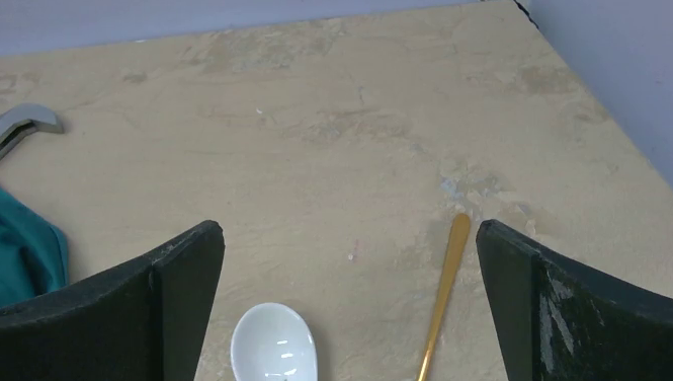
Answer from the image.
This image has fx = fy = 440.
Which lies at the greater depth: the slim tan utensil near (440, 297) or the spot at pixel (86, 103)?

That's the spot at pixel (86, 103).

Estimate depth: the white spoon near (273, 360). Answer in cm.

Its depth is about 23.0 cm.

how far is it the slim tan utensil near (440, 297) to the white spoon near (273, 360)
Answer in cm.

Close to 10.0 cm.

